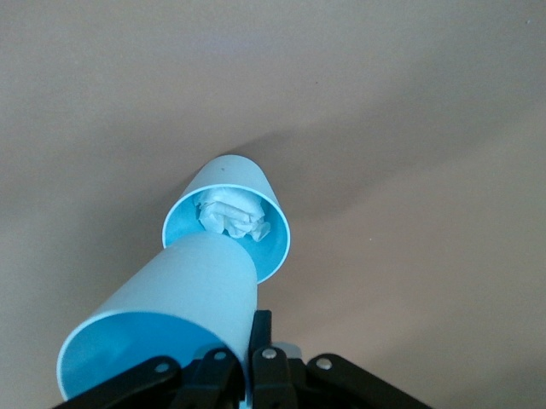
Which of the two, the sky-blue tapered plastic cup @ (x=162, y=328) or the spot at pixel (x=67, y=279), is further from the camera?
the spot at pixel (x=67, y=279)

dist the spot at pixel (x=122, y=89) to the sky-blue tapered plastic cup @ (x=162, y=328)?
161 mm

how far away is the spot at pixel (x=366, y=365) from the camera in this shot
382 mm

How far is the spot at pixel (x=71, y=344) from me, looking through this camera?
130 mm

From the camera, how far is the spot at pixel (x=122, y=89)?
226 mm

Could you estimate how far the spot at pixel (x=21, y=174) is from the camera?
245 mm

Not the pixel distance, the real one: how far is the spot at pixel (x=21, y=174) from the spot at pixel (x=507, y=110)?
376 mm

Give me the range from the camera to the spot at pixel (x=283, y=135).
252 mm

